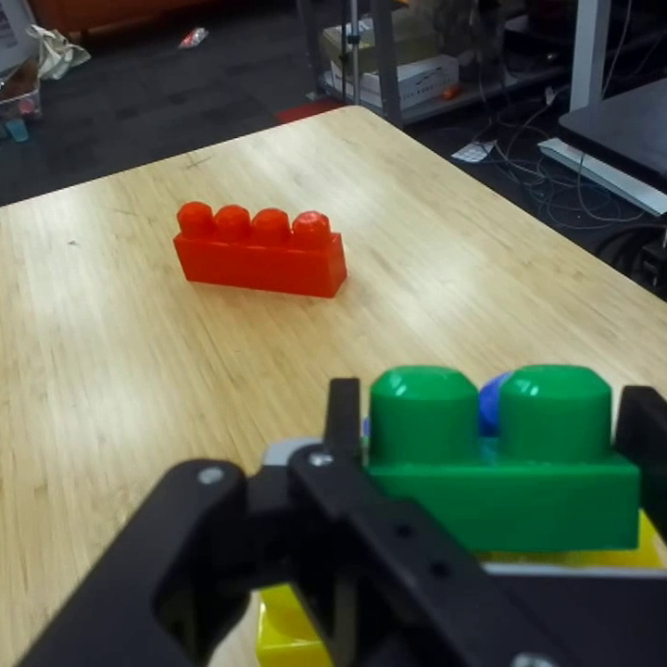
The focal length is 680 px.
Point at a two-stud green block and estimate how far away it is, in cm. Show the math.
Location: (529, 489)
Endpoints: (503, 383), (503, 550)
Size in the image = 550 - 383 = 167 px
True size: about 3.8 cm
Distance = focal length * true size / size in the image = 680 * 3.8 / 167 = 15.5 cm
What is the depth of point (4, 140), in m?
3.271
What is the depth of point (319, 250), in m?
0.487
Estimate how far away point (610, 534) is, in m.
0.149
